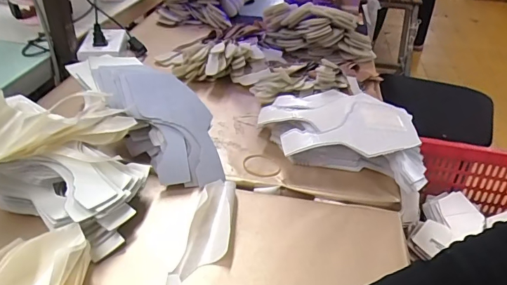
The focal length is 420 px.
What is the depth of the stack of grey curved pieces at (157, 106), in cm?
54.2
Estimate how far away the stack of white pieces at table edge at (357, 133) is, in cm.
55.0
